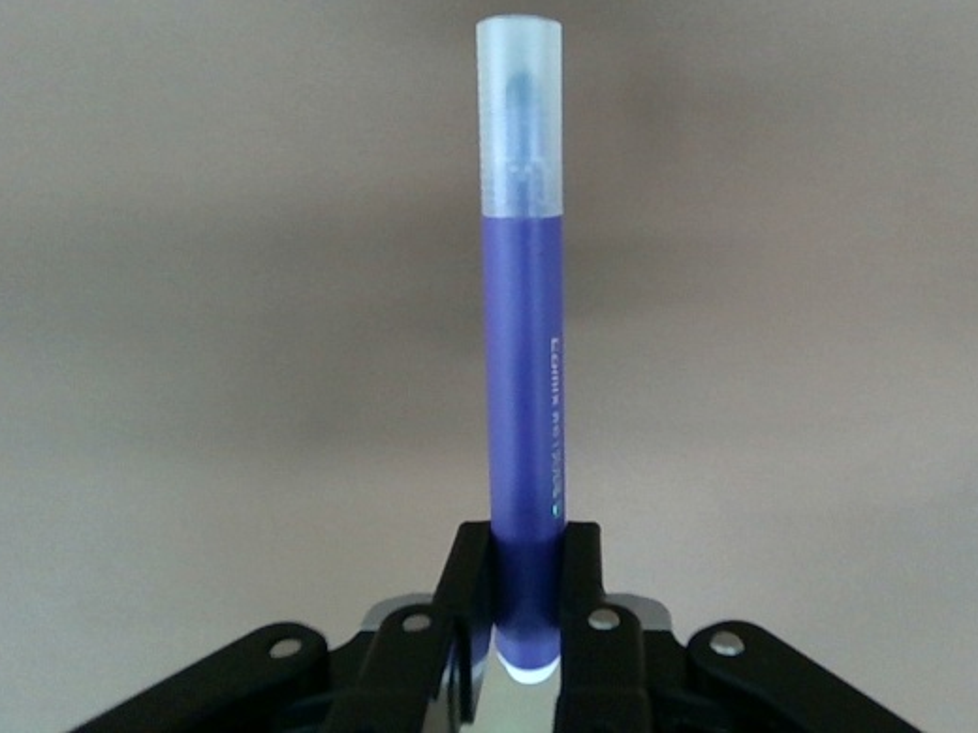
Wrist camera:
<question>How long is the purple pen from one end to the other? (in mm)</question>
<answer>131 mm</answer>
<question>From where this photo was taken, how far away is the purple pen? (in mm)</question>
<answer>131 mm</answer>
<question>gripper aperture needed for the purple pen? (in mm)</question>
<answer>14 mm</answer>
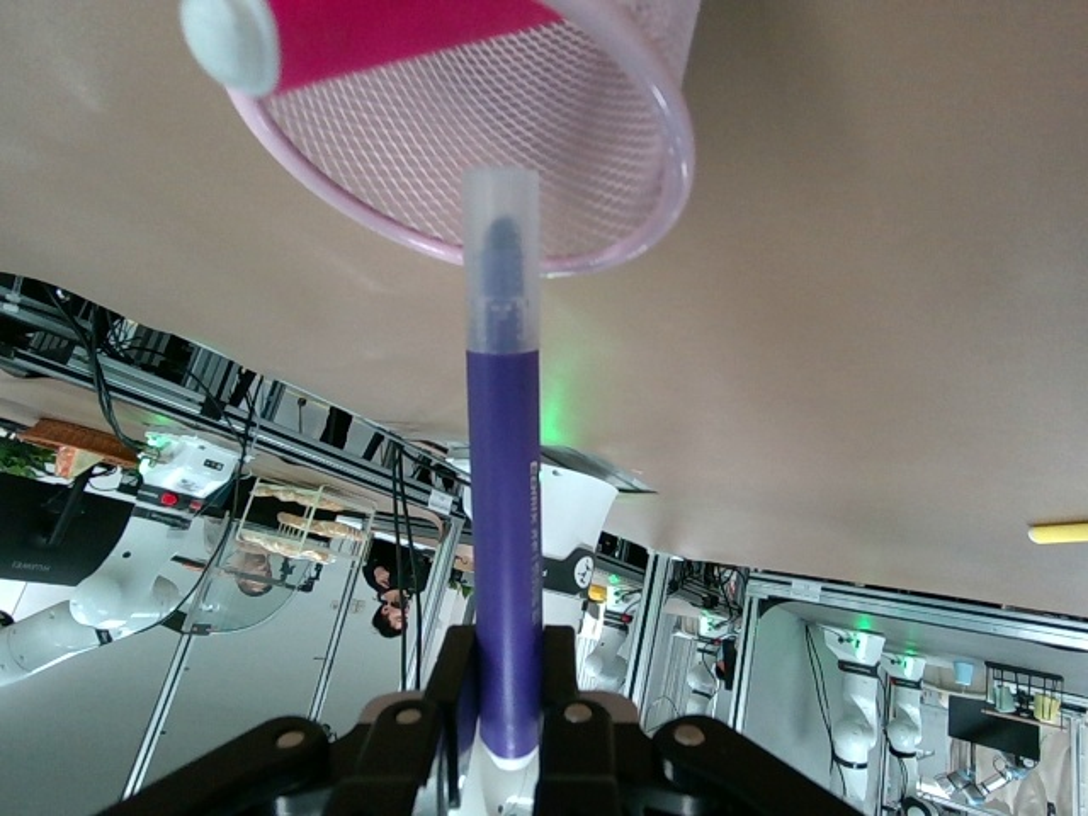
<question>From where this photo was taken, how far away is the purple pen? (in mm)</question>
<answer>124 mm</answer>
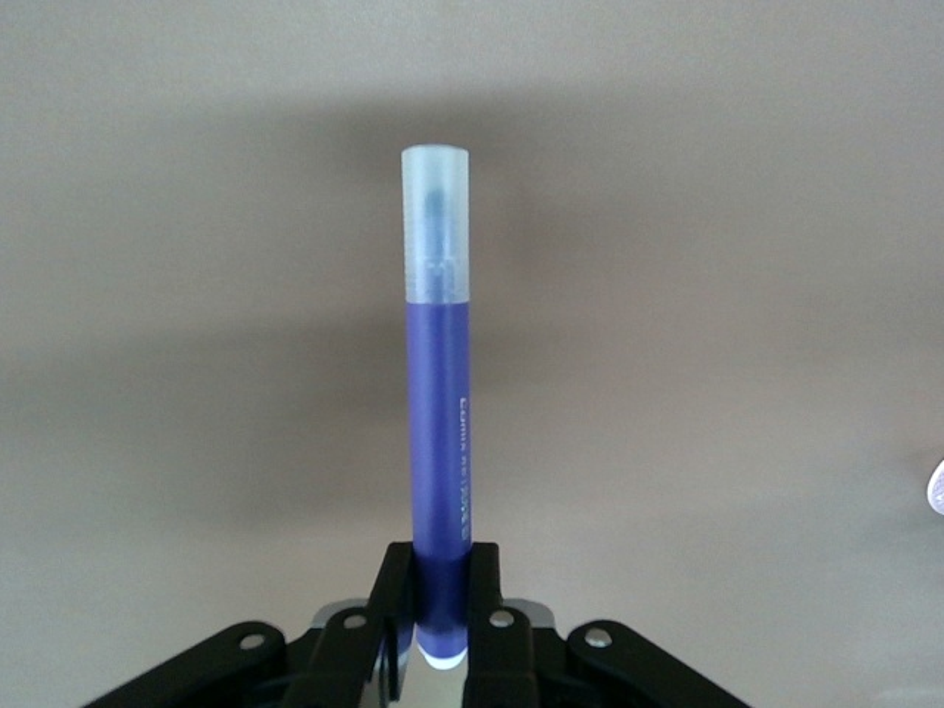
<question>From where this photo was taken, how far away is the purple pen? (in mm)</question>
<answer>132 mm</answer>
